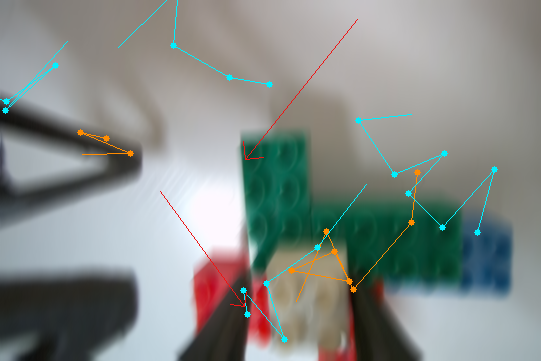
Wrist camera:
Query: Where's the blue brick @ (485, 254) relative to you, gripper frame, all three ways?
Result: About 9.3 centimetres right, 0.2 centimetres up and 1.6 centimetres forward.
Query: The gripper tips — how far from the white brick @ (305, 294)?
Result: Looks like 1.5 centimetres.
